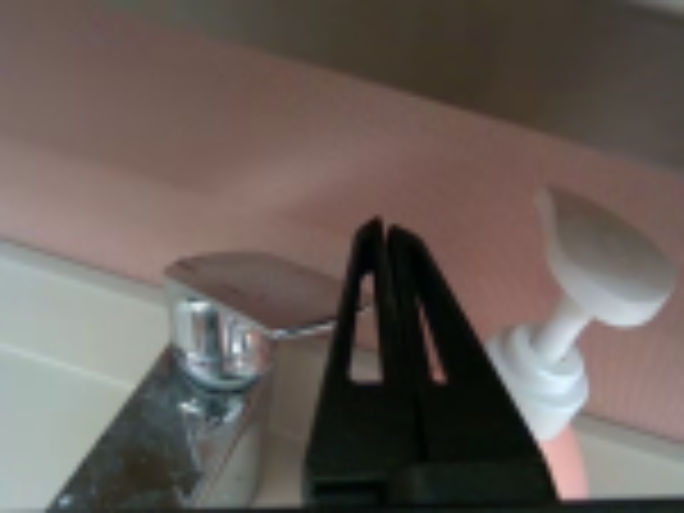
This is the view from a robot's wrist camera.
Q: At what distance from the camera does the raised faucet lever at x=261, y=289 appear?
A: Roughly 16.8 cm
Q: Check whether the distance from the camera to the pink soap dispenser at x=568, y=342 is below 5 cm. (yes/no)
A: No
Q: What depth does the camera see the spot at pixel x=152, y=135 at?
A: Roughly 21.8 cm
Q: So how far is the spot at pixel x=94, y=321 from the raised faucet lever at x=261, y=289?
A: Roughly 16.1 cm
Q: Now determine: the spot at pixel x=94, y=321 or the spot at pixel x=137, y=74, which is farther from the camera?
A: The spot at pixel x=94, y=321
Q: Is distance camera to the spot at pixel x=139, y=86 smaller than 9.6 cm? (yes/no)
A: No
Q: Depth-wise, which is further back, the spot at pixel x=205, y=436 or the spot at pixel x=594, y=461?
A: The spot at pixel x=594, y=461
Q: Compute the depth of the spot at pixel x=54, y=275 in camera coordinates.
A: Roughly 26.3 cm
